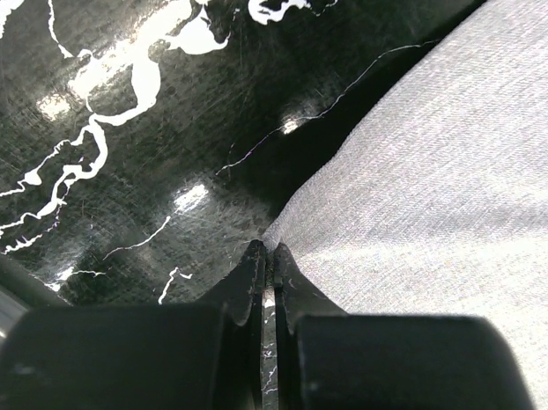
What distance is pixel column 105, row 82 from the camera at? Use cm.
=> 14.1 centimeters or so.
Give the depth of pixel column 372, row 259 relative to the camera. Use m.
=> Somewhere near 0.188 meters.
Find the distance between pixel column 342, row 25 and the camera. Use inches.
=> I'd estimate 5.5 inches.
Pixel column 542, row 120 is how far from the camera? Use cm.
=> The depth is 16.1 centimeters.
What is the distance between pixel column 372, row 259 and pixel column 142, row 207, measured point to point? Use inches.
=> It's about 4.9 inches.
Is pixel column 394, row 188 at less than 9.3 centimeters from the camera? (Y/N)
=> N
